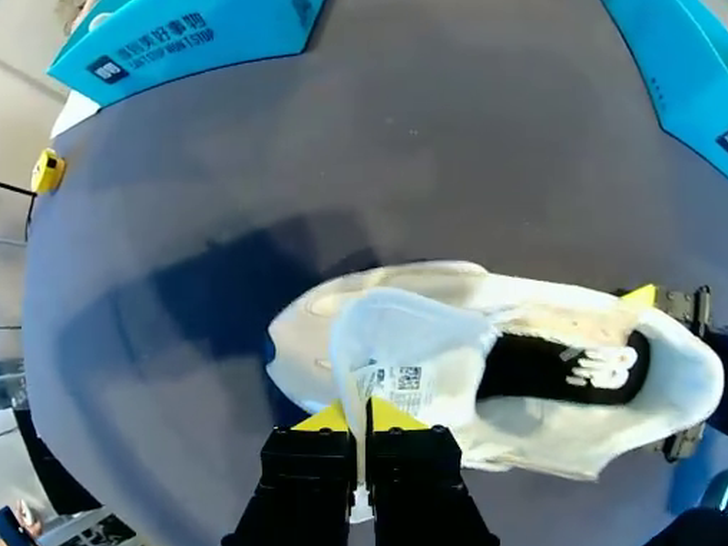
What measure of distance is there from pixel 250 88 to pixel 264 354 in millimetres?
251

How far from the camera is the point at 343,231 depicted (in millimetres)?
219

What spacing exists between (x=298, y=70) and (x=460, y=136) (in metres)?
0.165

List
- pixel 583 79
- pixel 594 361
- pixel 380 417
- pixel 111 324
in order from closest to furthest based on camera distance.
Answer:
pixel 380 417
pixel 594 361
pixel 583 79
pixel 111 324

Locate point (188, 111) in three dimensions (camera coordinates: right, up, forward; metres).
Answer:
(-0.190, 0.178, 0.255)

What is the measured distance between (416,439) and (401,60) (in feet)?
0.939

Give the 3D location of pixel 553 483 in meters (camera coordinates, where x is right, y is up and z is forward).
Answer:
(0.166, -0.182, 0.176)

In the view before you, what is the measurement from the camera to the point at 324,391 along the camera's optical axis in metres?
0.131

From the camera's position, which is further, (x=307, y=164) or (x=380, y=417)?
(x=307, y=164)

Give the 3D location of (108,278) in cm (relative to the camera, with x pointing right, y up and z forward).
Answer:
(-28.9, -0.4, 25.2)

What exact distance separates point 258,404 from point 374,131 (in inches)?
9.36

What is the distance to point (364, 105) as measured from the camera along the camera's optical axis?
8.95 inches

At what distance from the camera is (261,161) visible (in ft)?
0.769

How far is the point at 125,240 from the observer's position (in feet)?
0.825

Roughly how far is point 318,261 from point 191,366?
15.0cm

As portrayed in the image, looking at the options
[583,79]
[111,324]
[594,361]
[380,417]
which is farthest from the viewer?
[111,324]

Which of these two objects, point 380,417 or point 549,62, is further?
point 549,62

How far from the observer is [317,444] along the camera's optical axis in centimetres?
7.8

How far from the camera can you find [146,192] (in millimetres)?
252

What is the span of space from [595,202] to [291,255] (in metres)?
0.254

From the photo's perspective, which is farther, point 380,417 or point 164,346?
point 164,346

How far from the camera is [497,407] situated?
0.501 feet

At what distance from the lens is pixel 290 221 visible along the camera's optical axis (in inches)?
8.89
